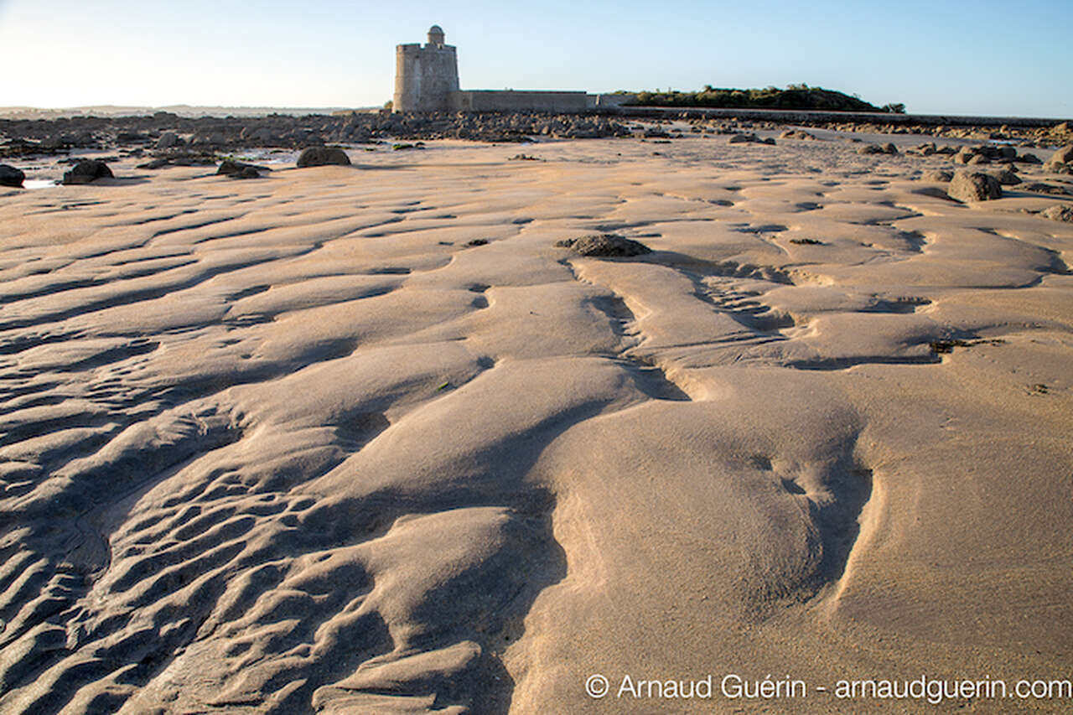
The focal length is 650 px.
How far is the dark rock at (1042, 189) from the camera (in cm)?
481.2
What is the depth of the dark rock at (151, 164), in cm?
696.9
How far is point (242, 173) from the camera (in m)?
5.84
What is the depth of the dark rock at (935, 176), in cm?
519.5
